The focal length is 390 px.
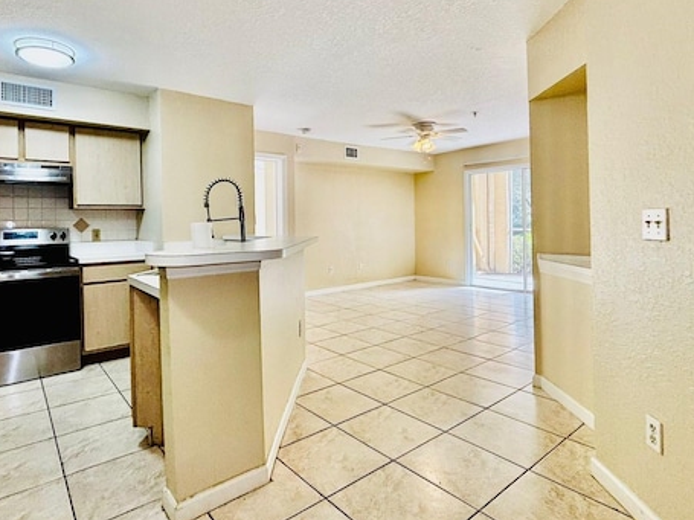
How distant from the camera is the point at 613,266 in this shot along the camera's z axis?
1.81 metres

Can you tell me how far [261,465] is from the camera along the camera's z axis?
183 cm

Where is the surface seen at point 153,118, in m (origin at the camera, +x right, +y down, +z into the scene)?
(-1.86, -1.36, 3.44)

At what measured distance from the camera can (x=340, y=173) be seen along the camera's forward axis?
6.80 metres

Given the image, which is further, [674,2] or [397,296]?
[397,296]

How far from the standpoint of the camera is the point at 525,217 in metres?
6.76

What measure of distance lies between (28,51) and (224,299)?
7.73 ft

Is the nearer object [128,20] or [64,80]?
[128,20]

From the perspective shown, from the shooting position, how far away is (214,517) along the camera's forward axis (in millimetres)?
1620

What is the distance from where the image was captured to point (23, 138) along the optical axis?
293 centimetres

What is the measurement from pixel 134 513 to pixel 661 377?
208 cm

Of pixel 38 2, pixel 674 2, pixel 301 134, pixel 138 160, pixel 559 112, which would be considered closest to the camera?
pixel 674 2

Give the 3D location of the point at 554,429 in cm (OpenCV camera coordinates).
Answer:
(112, 92, 249)

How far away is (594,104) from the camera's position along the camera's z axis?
6.15 ft

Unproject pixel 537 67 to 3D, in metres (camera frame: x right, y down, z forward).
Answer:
(1.26, -1.32, 2.76)

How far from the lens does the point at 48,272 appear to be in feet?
9.43

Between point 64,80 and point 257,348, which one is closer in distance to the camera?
point 257,348

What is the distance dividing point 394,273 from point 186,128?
5.16 meters

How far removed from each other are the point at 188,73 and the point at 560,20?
2678 mm

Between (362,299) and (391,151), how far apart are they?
8.88 ft

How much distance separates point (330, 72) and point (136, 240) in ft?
8.50

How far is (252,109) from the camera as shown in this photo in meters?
4.10

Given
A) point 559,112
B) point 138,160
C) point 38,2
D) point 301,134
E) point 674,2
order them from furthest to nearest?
point 301,134
point 138,160
point 559,112
point 38,2
point 674,2
